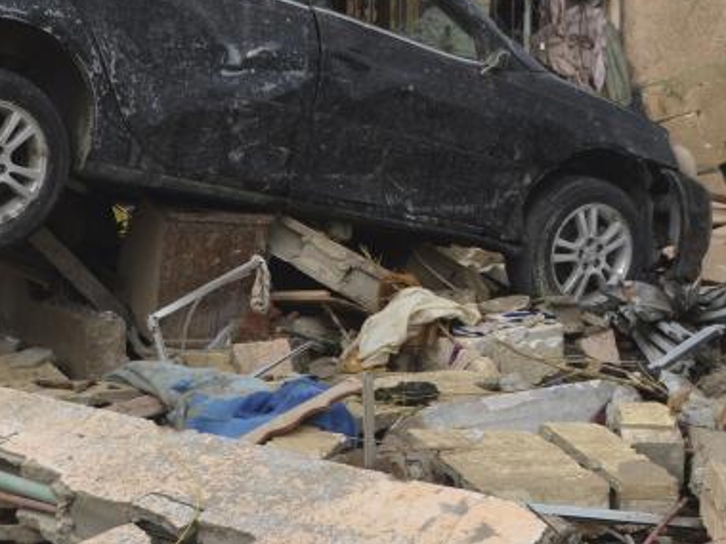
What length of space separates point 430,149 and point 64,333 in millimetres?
1954

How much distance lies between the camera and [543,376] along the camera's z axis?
7741 millimetres

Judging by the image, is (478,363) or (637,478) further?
(478,363)

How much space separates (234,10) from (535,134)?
5.90ft

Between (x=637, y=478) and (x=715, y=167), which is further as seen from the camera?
(x=715, y=167)

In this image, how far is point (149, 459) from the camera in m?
5.69

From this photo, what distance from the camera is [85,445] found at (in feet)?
19.2

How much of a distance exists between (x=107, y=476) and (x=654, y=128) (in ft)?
16.1

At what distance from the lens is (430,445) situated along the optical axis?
629cm

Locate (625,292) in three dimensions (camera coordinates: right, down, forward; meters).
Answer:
(1.28, 0.10, 8.61)

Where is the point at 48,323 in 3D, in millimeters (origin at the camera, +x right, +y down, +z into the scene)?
(-1447, 235, 8385)

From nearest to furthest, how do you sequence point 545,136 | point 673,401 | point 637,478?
point 637,478 < point 673,401 < point 545,136

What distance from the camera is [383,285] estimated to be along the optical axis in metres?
8.63

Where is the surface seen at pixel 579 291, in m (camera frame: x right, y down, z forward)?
(1.14, 0.10, 9.27)

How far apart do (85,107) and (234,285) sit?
1115 mm

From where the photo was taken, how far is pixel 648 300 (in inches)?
333

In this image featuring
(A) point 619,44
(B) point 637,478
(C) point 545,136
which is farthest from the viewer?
(A) point 619,44

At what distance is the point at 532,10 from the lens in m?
15.1

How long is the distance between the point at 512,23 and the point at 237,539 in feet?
34.2

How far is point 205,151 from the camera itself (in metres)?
8.09

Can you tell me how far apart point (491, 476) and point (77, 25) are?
2.93 metres

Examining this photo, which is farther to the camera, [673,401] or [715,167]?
[715,167]

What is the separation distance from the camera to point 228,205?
8.33m
